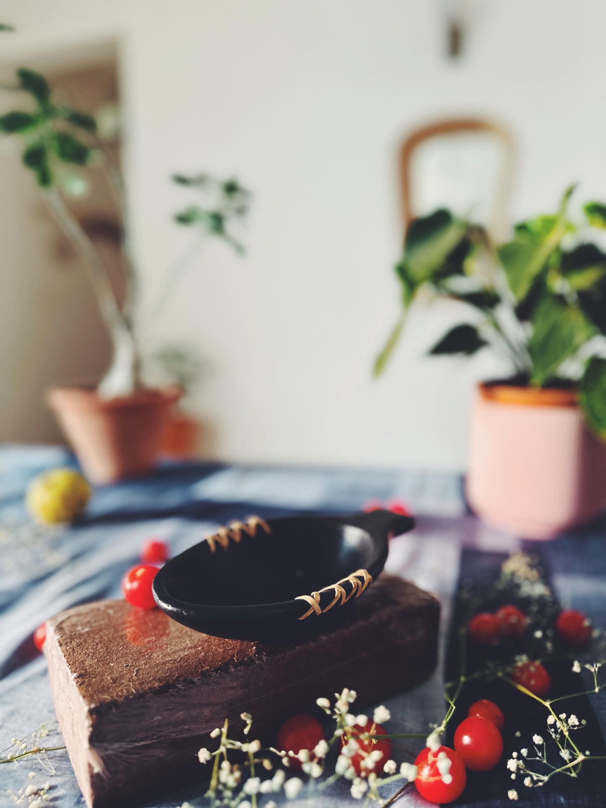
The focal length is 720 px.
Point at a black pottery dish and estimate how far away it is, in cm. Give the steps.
Location: (277, 574)
Edges: (158, 605), (413, 525)
Apparent span = √((413 − 158)² + (605 − 525)²) = 267 px
Real span ≈ 16.4 cm
Distance from the camera = focal length × real span ÷ apparent span = 720 × 16.4 ÷ 267 = 44.2 cm
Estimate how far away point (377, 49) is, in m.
1.10
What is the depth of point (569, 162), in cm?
102.5
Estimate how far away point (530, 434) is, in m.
0.62
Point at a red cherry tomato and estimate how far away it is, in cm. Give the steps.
Location: (435, 779)
Edges: (426, 746), (451, 801)
Apparent span = √((451 − 426)² + (801 − 746)²) = 60 px
Real span ≈ 3.1 cm
Distance from the camera = focal length × real span ÷ apparent span = 720 × 3.1 ÷ 60 = 37.2 cm
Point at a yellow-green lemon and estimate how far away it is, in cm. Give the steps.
Location: (58, 496)
Edges: (27, 507), (89, 486)
Apparent span = √((89 − 27)² + (507 − 486)²) = 65 px
Real span ≈ 6.3 cm
Distance from the camera = focal length × real span ÷ apparent span = 720 × 6.3 ÷ 65 = 69.8 cm
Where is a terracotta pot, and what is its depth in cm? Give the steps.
Location: (114, 429)
Edges: (59, 422), (162, 432)
Apparent span = √((162 − 59)² + (432 − 422)²) = 103 px
Real span ≈ 11.7 cm
Distance from the camera = focal length × real span ÷ apparent span = 720 × 11.7 ÷ 103 = 81.8 cm
